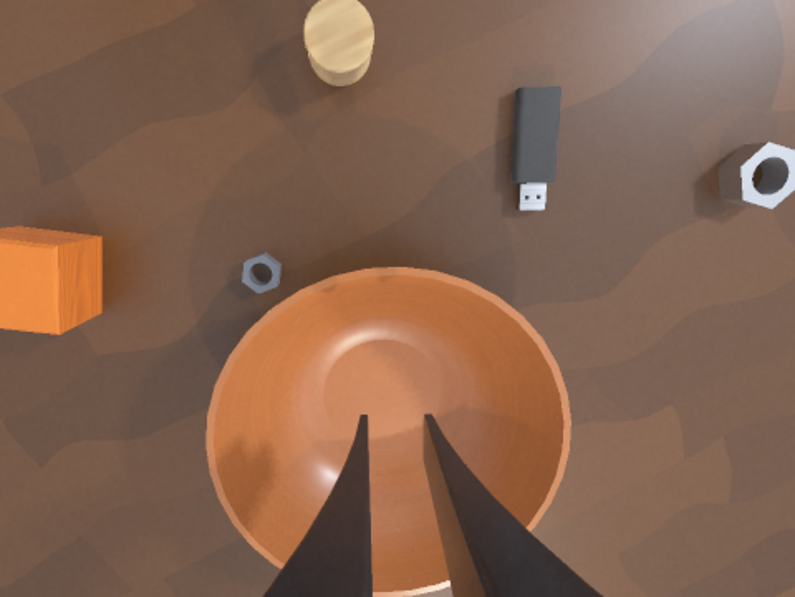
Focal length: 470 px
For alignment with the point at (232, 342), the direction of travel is left.
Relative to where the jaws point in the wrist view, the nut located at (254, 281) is forty-one millimetres up.
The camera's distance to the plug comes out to two hundred six millimetres.
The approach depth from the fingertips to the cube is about thirty-seven millimetres.
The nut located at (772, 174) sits two hundred sixteen millimetres from the camera.
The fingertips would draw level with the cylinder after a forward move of forty-eight millimetres.
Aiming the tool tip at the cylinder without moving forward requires twenty millimetres to the left and one hundred thirty-seven millimetres up.
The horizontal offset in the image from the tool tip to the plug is sixty-four millimetres to the right.
